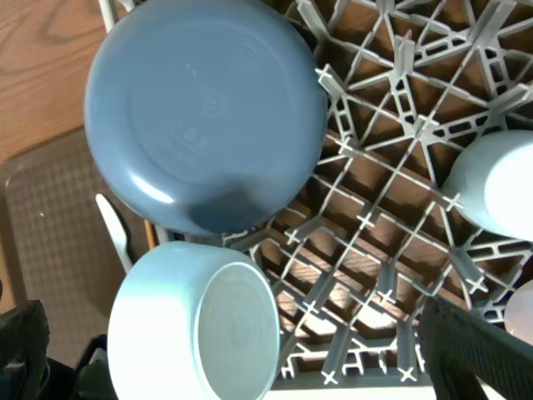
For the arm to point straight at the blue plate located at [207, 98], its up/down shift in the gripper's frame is 3.0 cm up.
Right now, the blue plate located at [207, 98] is 19.1 cm from the gripper tips.
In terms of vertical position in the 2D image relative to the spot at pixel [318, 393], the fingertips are further up.
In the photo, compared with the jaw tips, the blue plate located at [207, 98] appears higher.
